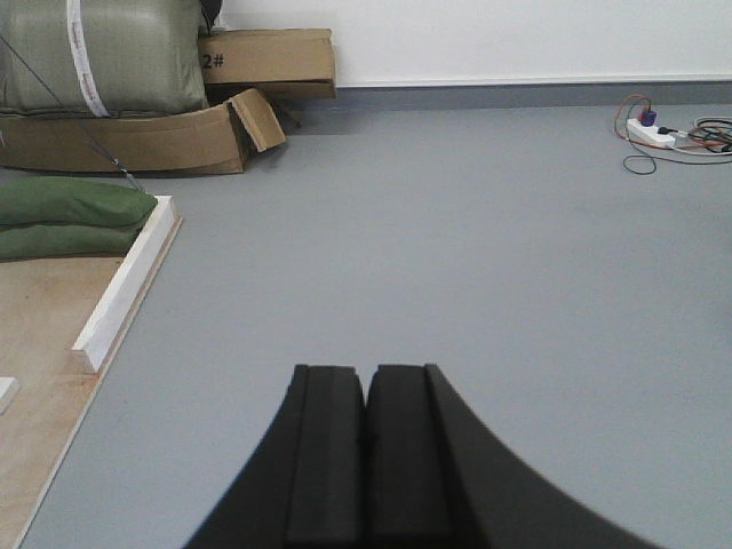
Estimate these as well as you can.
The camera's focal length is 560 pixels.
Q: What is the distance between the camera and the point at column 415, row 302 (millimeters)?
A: 1493 mm
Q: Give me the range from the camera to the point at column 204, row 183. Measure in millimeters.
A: 2046 mm
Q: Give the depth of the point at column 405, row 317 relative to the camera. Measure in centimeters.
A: 145 cm
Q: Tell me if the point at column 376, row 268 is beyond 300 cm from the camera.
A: nope
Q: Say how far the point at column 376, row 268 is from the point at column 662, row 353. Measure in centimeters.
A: 75 cm
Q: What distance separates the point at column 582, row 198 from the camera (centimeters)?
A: 190 cm
